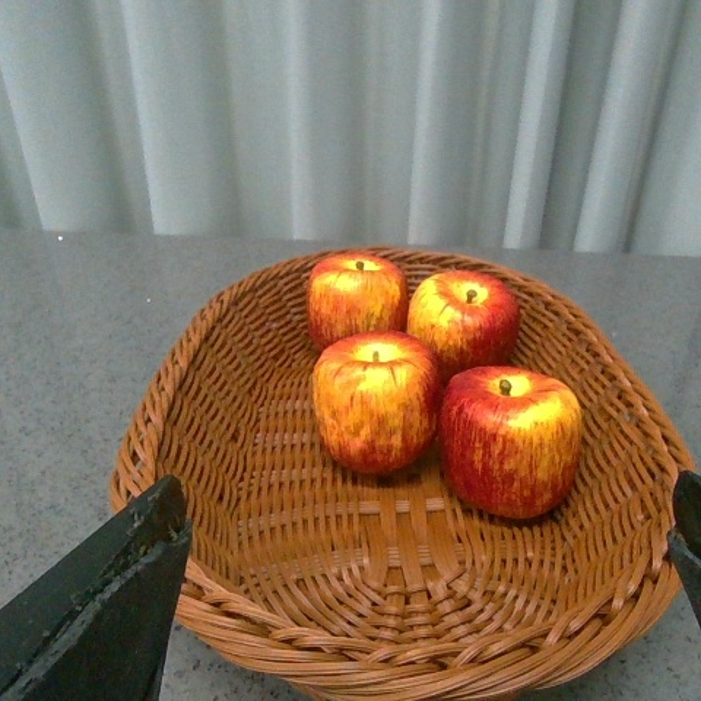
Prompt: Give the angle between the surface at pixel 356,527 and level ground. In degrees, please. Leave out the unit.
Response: 1

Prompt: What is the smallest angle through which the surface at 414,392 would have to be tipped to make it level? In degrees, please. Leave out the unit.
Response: 56

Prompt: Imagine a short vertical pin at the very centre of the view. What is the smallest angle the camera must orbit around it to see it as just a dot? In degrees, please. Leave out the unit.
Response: 61

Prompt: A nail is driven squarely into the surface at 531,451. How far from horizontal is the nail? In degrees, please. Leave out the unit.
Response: 19

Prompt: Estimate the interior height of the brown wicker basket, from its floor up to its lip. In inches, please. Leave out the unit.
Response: 2.1

